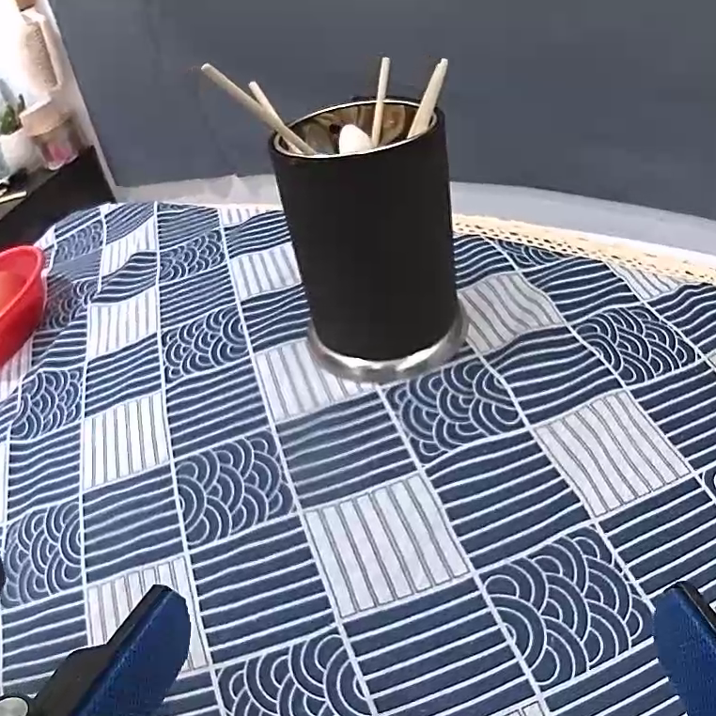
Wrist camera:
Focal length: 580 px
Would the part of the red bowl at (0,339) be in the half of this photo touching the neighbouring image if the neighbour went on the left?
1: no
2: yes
2
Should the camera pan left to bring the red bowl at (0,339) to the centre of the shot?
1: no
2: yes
2
